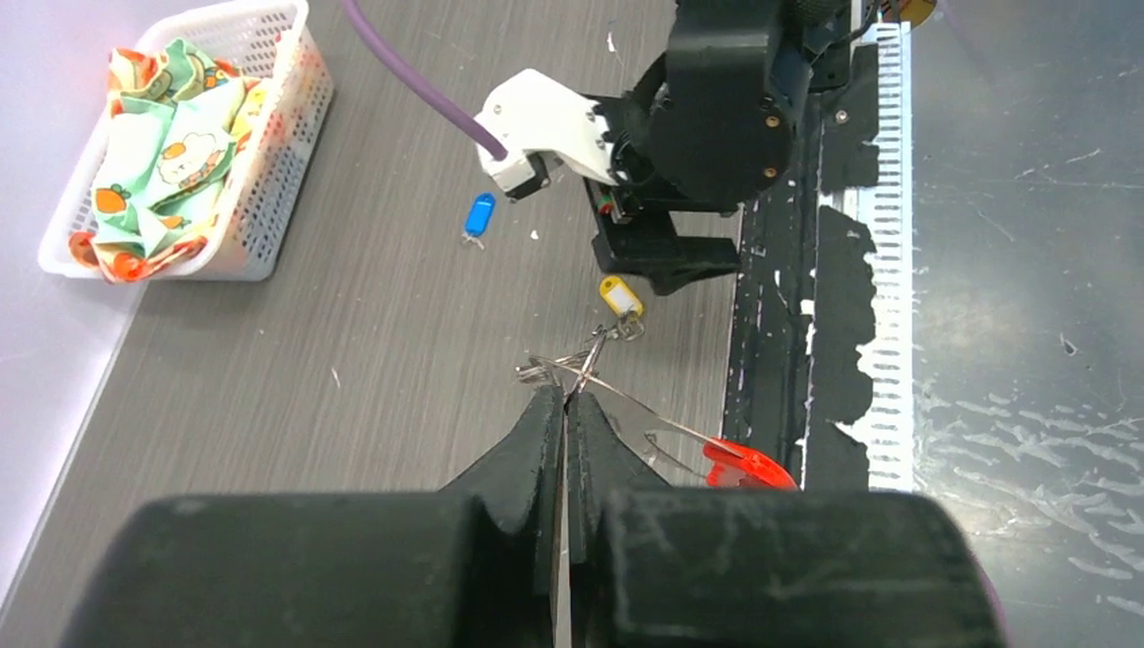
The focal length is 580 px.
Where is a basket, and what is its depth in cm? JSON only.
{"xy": [232, 27], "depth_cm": 69.6}
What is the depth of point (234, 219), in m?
0.572
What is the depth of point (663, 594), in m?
0.031
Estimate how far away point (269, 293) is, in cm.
64.6
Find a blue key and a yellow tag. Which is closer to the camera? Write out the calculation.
Blue key: pixel (478, 219), depth ≈ 58.6 cm
Yellow tag: pixel (621, 300), depth ≈ 50.7 cm
Depths: 50.7 < 58.6
Closer to the camera: yellow tag
